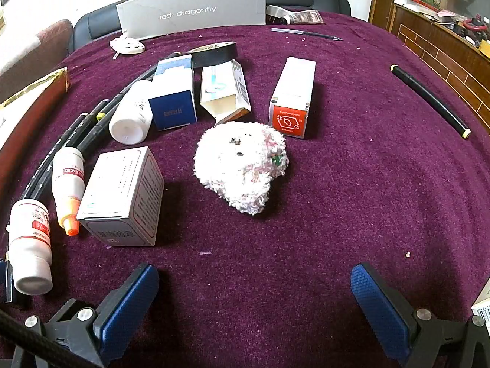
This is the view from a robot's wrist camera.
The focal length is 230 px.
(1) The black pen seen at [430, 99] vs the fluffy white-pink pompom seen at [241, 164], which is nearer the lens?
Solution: fluffy white-pink pompom
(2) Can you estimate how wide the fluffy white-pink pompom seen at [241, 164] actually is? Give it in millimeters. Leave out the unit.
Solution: 49
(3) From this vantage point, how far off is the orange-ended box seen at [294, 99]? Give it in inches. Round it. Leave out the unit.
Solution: 6
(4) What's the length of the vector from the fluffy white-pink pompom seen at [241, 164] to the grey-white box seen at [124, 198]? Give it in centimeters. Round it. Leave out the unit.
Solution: 6
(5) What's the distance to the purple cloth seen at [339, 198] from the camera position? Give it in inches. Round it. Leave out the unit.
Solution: 5
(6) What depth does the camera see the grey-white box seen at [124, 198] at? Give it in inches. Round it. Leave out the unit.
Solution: 4
